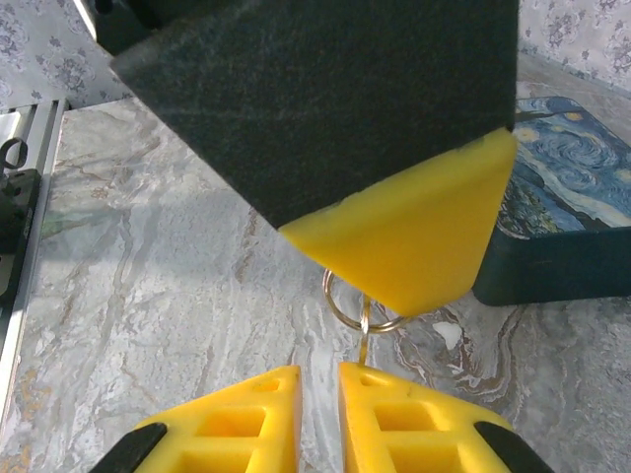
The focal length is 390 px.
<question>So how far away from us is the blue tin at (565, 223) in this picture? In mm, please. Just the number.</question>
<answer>235</answer>
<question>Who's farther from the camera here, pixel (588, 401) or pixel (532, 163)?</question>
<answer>pixel (532, 163)</answer>
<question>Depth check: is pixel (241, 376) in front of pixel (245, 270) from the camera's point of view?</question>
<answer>Yep</answer>
